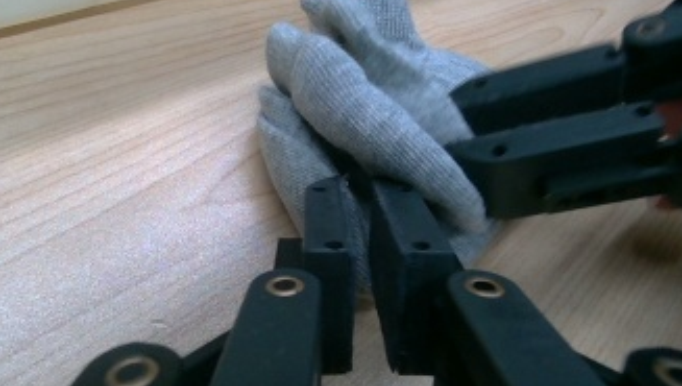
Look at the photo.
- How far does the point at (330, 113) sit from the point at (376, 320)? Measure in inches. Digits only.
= 1.8
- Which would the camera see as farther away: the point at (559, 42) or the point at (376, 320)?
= point at (559, 42)
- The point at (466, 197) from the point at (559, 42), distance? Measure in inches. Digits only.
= 6.7
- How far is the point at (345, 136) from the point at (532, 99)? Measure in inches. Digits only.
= 2.0
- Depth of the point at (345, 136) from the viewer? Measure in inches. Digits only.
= 3.6
